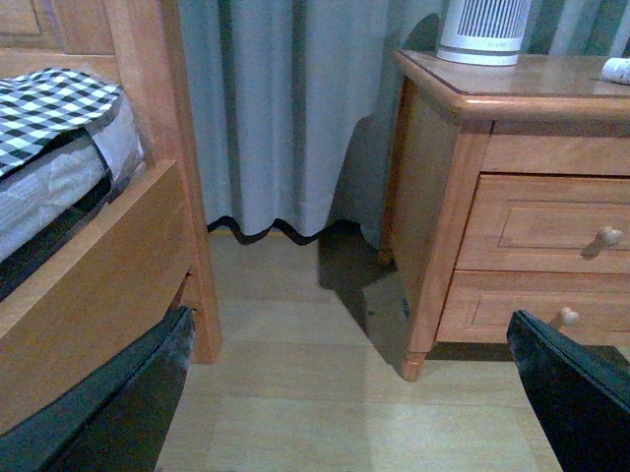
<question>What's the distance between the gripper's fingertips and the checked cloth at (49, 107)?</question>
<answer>39.4 centimetres</answer>
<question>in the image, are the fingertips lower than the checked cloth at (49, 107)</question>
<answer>yes</answer>
